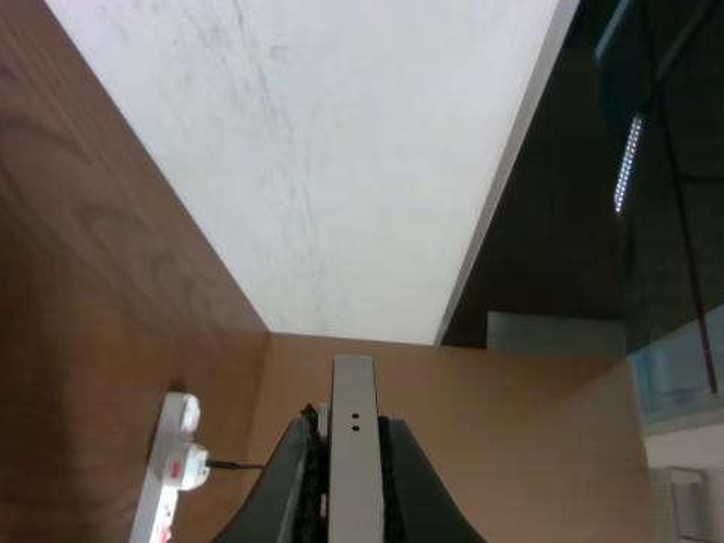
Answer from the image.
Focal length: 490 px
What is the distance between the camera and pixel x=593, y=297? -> 104 centimeters
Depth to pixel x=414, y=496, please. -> 6 centimeters
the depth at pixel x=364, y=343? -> 108 centimeters
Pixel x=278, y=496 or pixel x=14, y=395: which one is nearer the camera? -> Pixel x=278, y=496
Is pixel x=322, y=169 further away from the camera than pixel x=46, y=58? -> Yes
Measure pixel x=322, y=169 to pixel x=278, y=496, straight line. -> 47 centimeters
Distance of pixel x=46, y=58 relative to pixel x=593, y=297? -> 102 centimeters
